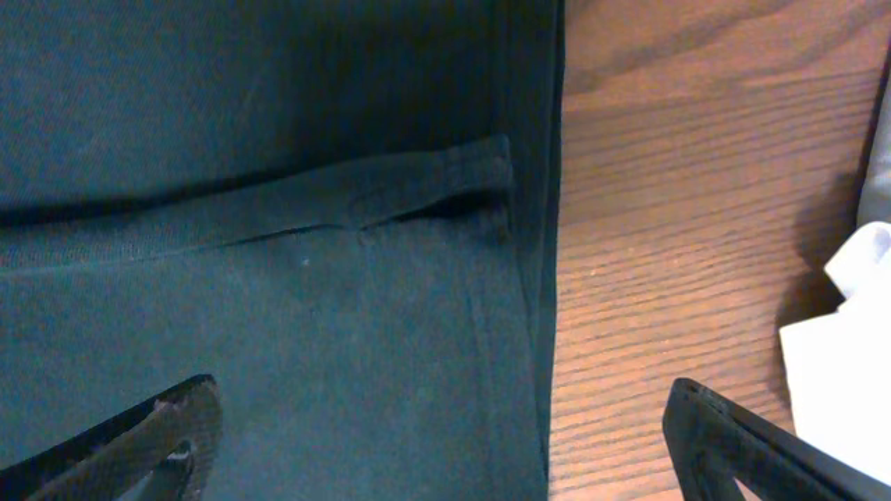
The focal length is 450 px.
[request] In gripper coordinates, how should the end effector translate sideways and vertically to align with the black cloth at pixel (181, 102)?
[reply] Move 8.0 cm left and 5.5 cm up.
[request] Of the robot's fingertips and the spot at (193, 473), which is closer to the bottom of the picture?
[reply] The spot at (193, 473) is closer to the bottom edge than the robot's fingertips.
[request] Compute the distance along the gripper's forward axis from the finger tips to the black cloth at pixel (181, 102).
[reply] 7.1 cm more.
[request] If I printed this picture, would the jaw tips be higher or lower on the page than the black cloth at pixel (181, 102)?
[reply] The jaw tips are lower in the picture.
